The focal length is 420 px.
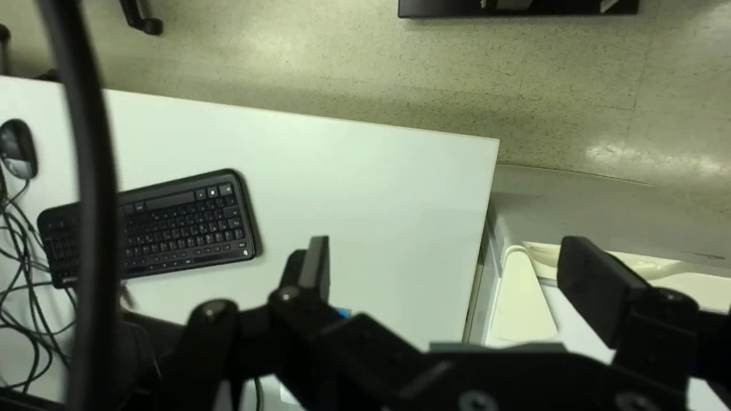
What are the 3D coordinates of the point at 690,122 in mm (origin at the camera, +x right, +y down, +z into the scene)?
(966, -254, 1253)

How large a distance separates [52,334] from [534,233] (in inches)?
38.61

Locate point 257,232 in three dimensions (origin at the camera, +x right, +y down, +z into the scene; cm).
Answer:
(-19.4, 4.3, 73.9)

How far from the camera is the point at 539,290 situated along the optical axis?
502mm

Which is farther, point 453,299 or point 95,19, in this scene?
point 95,19

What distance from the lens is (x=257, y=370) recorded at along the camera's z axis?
0.369 ft

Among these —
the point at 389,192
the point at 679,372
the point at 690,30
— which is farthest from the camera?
the point at 690,30

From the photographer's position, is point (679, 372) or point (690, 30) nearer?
point (679, 372)

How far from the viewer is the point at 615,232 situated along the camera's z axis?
23.89 inches

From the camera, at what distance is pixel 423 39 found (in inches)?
54.08

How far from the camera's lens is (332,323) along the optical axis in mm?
99

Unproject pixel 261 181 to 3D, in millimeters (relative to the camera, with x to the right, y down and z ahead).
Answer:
(-182, -44, 721)

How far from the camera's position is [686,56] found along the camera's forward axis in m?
1.224

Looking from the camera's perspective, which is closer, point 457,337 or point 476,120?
point 457,337

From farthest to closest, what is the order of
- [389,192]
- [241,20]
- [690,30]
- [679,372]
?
[241,20]
[690,30]
[389,192]
[679,372]

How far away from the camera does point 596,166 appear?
1.333m

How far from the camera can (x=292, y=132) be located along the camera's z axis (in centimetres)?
68.9

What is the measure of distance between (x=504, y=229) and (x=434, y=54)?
97.2cm

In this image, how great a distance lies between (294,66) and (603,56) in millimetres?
1002

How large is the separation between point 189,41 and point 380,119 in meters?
0.789

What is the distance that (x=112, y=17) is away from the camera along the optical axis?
64.19 inches

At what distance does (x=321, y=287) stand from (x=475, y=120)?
1.353 metres

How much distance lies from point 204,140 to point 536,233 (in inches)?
22.09
